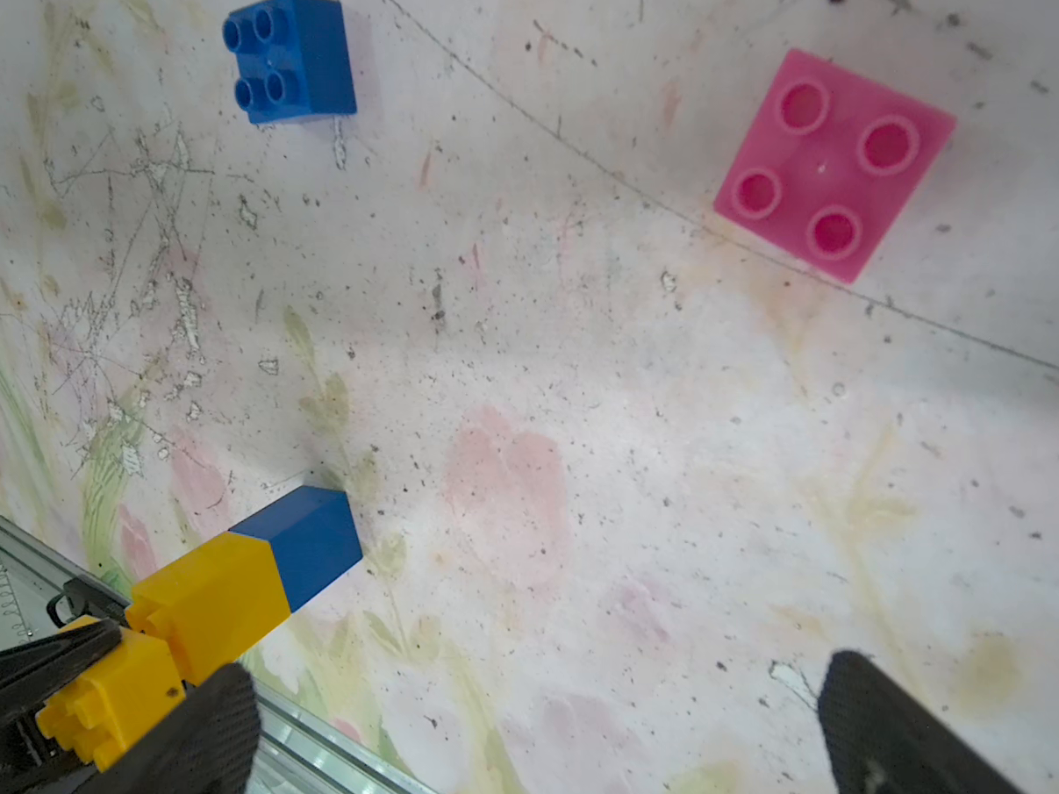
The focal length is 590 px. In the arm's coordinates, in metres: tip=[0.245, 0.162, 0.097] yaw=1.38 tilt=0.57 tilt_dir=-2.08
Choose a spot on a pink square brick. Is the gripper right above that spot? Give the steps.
Pink square brick: at (840, 146)
Where the gripper would land: (696, 467)
Error right in the picture ~ 0.027 m
Error up in the picture ~ 0.080 m
Picture right, in the arm's axes = (cos(yaw), sin(yaw)) = (cos(1.38), sin(1.38)) = (0.190, 0.982)
Picture up, in the arm's axes = (-sin(yaw), cos(yaw)) = (-0.982, 0.190)
Move = error right * picture right + error up * picture up = 0.027 * (0.190, 0.982) + 0.080 * (-0.982, 0.190) = (-0.073, 0.042) m
New position = tip + move = (0.245, 0.162) + (-0.073, 0.042) = (0.172, 0.204) m
Length of the move = sqrt((-0.073)**2 + 0.042**2) = 0.084 m
Lined up (within 0.02 m)? 0.084 >= 0.02, so no
